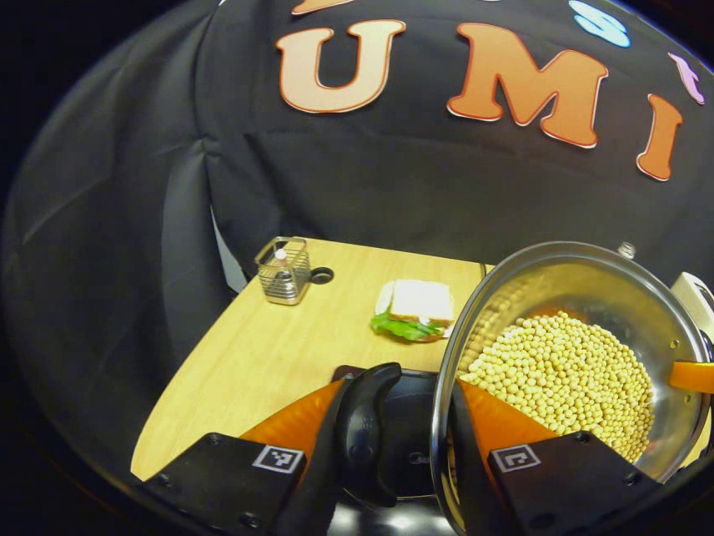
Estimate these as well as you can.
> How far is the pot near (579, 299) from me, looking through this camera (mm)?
Around 169 millimeters
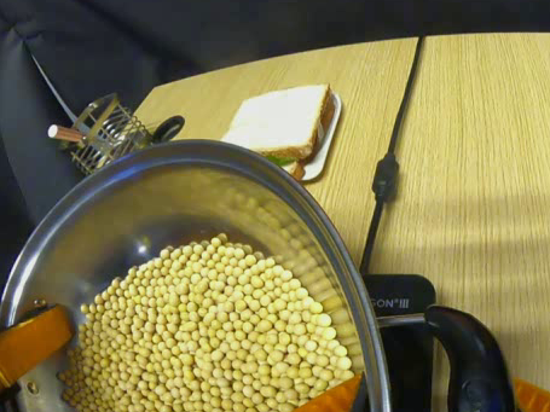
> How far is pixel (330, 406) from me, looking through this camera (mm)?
Around 115 millimeters
